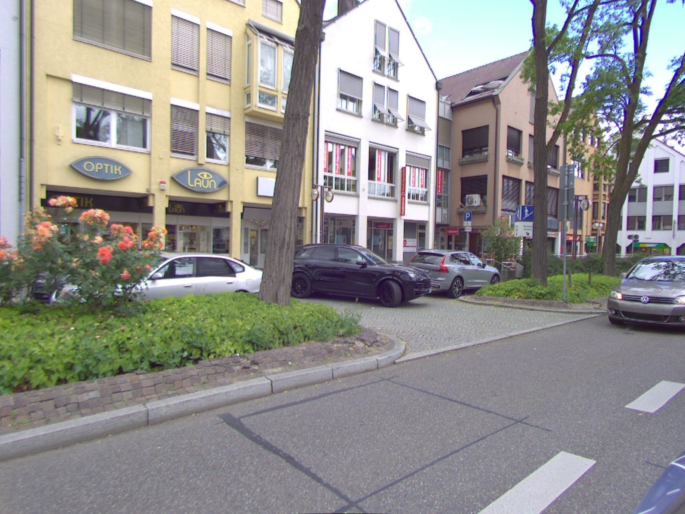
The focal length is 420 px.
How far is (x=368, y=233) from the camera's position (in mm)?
28135

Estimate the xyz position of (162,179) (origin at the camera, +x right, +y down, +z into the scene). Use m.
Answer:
(-6.94, -2.89, 16.42)

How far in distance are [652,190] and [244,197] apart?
52462 mm

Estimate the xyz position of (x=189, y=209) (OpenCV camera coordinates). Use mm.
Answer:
(-7057, -2107, 19558)

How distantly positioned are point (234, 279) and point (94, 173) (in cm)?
868

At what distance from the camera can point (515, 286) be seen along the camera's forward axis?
43.6 ft

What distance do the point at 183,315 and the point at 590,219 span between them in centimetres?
4142

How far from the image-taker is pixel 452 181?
3080cm

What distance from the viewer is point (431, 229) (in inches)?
1081

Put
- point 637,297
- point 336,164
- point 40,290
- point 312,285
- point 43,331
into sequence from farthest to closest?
point 336,164, point 312,285, point 637,297, point 40,290, point 43,331

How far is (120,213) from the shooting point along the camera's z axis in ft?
58.5

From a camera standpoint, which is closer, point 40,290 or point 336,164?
point 40,290

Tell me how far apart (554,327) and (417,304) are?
163 inches

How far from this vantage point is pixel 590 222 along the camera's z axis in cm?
3856

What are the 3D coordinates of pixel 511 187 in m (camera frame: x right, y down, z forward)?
(11.75, -4.62, 29.37)

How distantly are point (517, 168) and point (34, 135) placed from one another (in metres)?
27.3

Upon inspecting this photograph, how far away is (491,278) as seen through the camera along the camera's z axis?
1671 centimetres

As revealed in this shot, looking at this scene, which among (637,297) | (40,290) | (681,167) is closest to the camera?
(40,290)

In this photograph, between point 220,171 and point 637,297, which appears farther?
point 220,171

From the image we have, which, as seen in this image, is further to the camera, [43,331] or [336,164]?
[336,164]

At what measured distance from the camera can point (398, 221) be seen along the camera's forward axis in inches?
1000

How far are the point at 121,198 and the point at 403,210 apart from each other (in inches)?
587

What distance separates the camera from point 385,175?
24804 millimetres
